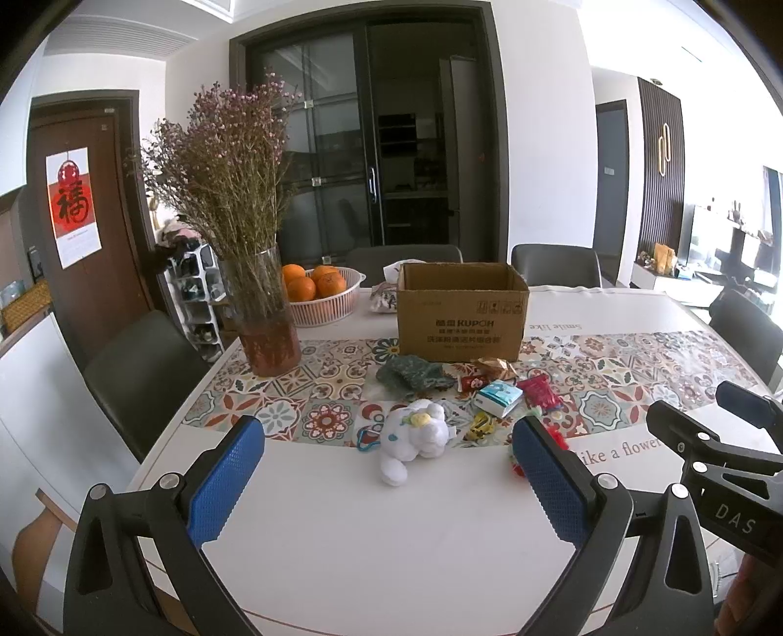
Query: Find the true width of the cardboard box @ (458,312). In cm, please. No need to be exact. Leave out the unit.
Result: 23
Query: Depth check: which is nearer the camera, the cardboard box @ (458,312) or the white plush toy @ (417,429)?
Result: white plush toy
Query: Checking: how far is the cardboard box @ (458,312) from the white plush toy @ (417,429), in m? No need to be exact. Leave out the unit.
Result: 0.23
